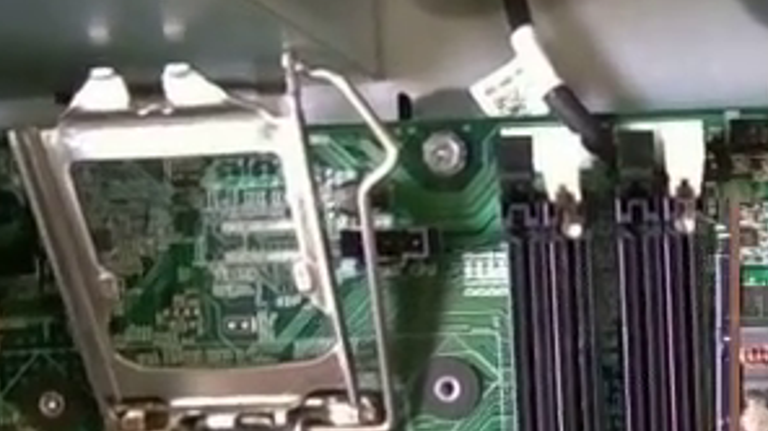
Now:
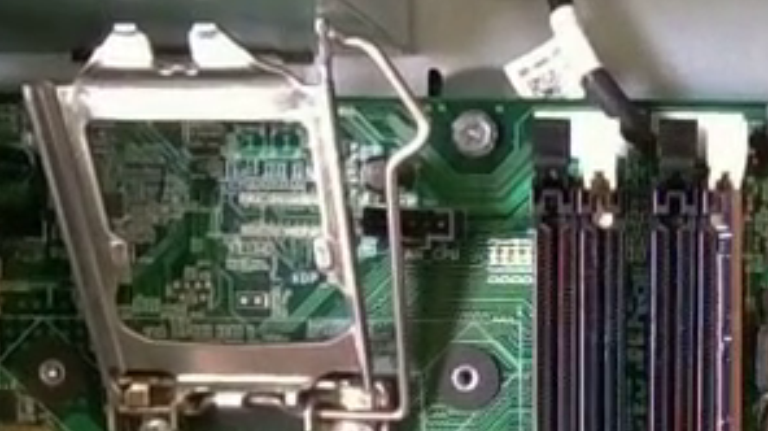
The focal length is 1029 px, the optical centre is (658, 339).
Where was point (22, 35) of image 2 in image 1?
[5, 82]
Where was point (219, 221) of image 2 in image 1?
[203, 251]
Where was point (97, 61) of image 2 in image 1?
[77, 104]
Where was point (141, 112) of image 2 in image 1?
[122, 151]
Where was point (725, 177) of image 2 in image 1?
[684, 184]
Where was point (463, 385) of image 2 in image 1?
[446, 396]
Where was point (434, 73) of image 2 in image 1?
[403, 97]
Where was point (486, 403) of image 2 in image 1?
[469, 412]
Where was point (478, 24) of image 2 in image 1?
[443, 47]
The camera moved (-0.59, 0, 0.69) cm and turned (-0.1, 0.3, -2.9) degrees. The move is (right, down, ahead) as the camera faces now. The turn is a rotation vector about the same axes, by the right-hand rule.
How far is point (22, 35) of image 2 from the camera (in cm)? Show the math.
In image 1: (5, 82)
Lens distortion: too large to triangulate
Depth ≈ 17.1 cm
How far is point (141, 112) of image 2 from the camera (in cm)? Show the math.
In image 1: (122, 151)
Lens distortion: small
With the camera's turn undone = (122, 151) rotated by (0.1, -0.3, 2.9) degrees = (125, 122)
Shift in x = 125 - 141 = -16 px
Pixels from centre = 125 - 658 = -533 px
Depth = (focal length × move right - pixels from centre × move ahead) / shift = (1029 × (-0.59) - (-533) × 0.69) / (-16) = (-607.11 - (-367.77)) / (-16) = -239.34 / (-16) = 15.0 cm
